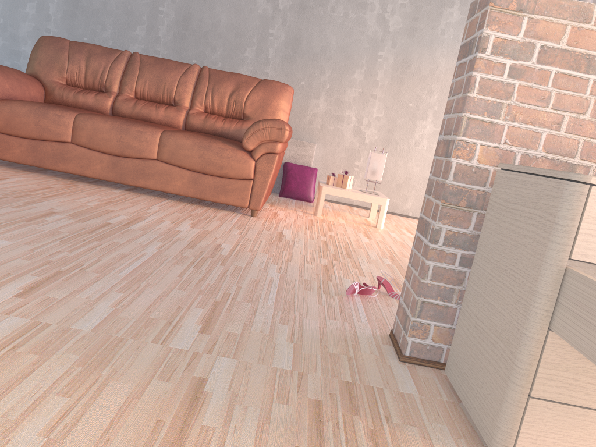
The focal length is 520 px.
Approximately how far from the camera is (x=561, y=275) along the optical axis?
0.99m

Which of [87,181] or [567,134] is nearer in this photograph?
[567,134]

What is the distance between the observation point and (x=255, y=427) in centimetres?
103

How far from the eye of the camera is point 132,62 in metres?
3.98

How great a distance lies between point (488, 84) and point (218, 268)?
1.21 metres

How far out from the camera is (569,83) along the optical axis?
137 centimetres

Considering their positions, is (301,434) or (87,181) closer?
(301,434)

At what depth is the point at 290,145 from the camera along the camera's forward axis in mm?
4851

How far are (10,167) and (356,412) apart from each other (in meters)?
3.14

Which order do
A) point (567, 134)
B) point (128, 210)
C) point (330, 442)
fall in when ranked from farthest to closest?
point (128, 210) > point (567, 134) > point (330, 442)

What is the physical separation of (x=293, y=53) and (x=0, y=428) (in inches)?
176

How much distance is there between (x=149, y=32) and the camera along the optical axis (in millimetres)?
4878

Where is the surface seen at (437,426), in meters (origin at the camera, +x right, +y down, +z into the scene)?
(0.32, 0.46, 1.18)

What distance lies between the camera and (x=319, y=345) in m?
1.50

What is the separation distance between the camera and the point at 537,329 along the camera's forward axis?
1014mm

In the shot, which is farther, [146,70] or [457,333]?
[146,70]

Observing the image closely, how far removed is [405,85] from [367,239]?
2.14 m

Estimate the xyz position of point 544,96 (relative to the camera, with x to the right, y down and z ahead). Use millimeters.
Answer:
(657, -339, 1375)

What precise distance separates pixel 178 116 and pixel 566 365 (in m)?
3.37

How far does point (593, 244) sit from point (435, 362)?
658mm

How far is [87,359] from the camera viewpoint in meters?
1.16

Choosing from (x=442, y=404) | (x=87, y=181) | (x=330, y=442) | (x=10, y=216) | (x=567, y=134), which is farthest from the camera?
(x=87, y=181)

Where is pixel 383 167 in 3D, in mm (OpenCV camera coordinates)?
(676, -441, 4093)
